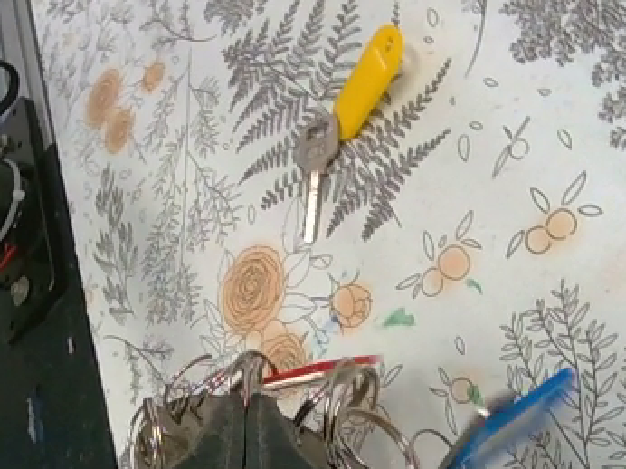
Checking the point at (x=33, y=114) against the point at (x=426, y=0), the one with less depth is the point at (x=426, y=0).
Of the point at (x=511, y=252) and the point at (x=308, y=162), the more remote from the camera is the point at (x=308, y=162).
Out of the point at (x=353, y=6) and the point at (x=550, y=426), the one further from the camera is the point at (x=353, y=6).
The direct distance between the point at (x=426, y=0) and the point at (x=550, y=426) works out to 6.6 in.
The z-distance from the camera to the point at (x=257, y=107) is 13.5 in.
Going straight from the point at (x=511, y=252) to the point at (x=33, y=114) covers 16.4 in.
